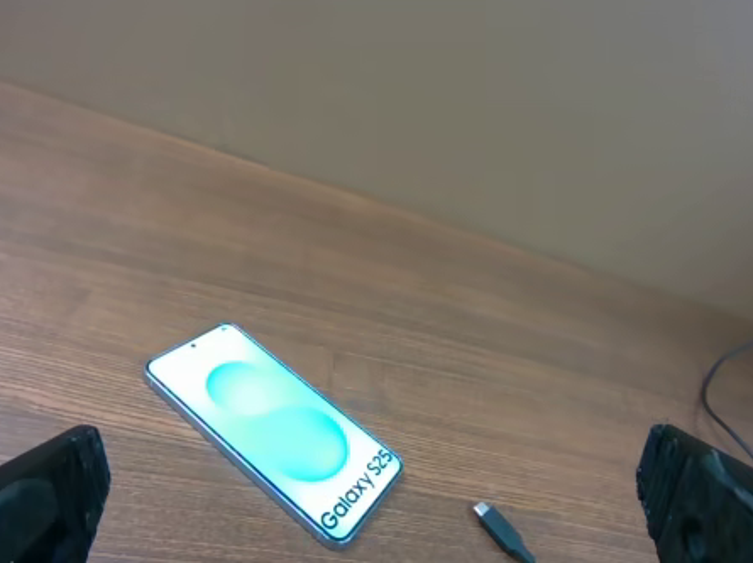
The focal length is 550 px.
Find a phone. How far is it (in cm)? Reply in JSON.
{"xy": [307, 453], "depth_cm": 30.2}
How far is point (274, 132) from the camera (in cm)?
59.1
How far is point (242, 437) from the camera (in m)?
0.30
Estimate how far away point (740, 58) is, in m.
0.58
